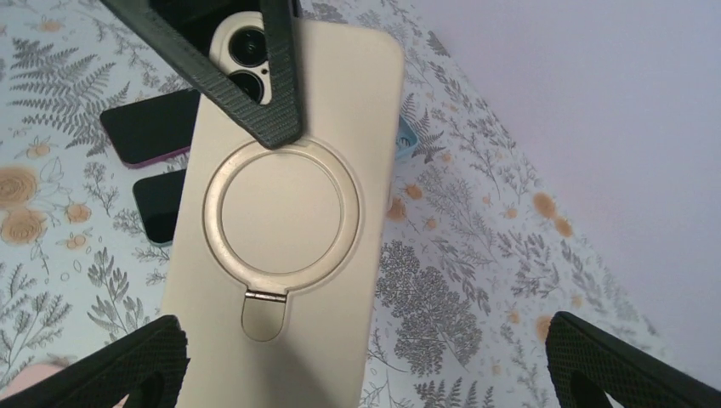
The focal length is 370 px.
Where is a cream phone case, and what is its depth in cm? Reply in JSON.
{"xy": [274, 271], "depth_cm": 13.1}
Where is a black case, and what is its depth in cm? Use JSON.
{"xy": [173, 23], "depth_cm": 12.6}
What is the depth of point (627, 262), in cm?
48.9
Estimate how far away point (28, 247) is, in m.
0.298
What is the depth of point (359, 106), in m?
0.136
